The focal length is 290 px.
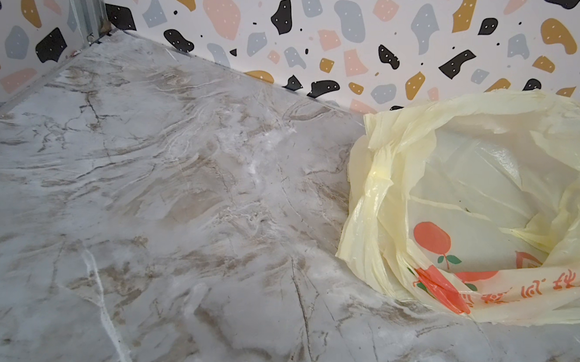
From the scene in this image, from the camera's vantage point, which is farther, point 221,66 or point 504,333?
point 221,66

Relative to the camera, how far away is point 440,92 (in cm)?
49.8

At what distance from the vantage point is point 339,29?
1.508ft

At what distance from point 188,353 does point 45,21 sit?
45.3 cm

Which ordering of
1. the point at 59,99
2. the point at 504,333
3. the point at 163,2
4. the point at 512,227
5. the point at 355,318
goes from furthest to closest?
the point at 163,2 → the point at 512,227 → the point at 59,99 → the point at 504,333 → the point at 355,318

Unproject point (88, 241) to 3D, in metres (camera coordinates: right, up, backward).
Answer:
(-0.169, -0.048, -0.238)

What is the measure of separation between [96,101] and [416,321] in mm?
413

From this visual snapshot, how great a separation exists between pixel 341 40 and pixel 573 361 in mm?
457

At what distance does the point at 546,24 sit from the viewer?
16.88 inches

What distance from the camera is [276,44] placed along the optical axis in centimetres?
48.2

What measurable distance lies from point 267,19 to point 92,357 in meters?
0.44

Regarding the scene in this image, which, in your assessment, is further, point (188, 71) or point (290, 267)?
point (188, 71)

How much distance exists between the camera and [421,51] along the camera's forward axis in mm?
465

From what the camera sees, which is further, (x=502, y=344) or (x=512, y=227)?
(x=512, y=227)

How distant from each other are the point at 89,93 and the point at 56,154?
0.10 metres

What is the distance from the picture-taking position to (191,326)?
214 millimetres

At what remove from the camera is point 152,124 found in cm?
34.9

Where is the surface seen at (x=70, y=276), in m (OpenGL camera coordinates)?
(-0.170, -0.070, -0.215)

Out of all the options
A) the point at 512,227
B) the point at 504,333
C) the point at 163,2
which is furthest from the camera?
the point at 163,2

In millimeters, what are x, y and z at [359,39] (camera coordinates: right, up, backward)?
(100, 191, -463)

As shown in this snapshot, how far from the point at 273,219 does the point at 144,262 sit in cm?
12.6

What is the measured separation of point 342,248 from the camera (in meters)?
0.26

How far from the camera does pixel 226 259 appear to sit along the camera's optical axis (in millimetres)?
259
